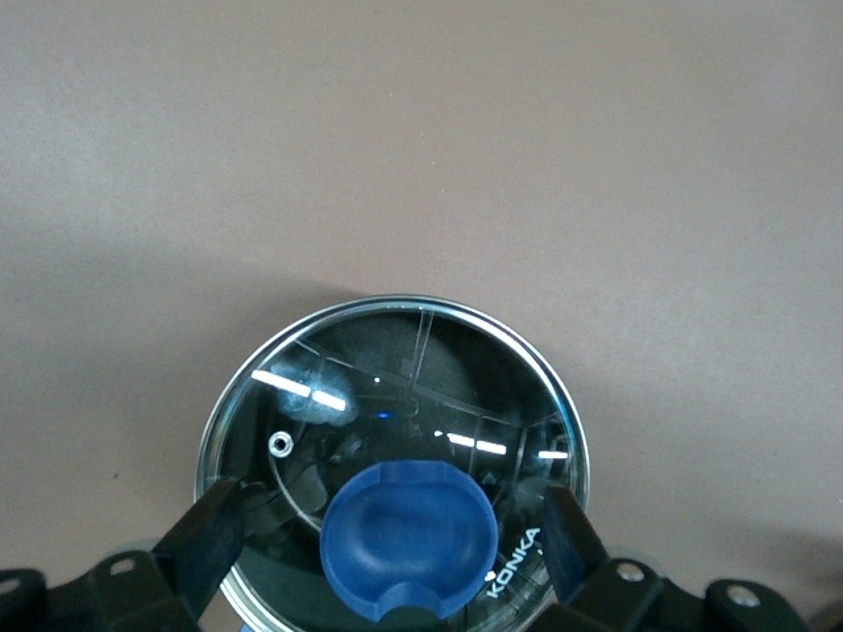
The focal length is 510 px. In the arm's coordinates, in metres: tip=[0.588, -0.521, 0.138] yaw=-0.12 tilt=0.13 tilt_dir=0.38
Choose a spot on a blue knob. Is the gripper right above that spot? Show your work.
Blue knob: pixel (408, 535)
Spot straight below the gripper: (391, 499)
Gap right in the image: about 0.006 m
Gap up in the image: about -0.013 m
Image right, in the arm's axes = (cos(yaw), sin(yaw)) = (cos(-0.12), sin(-0.12)) = (0.993, -0.120)
Image up, in the arm's axes = (-sin(yaw), cos(yaw)) = (0.120, 0.993)
Move = gap right * image right + gap up * image up = 0.006 * (0.993, -0.120) + (-0.013) * (0.120, 0.993) = (0.004, -0.014) m
New position = tip + move = (0.588, -0.521) + (0.004, -0.014) = (0.592, -0.535) m
Distance to move = sqrt(0.004^2 + (-0.014)^2) = 0.015 m
Lined up (within 0.02 m)? 0.015 < 0.02, so yes
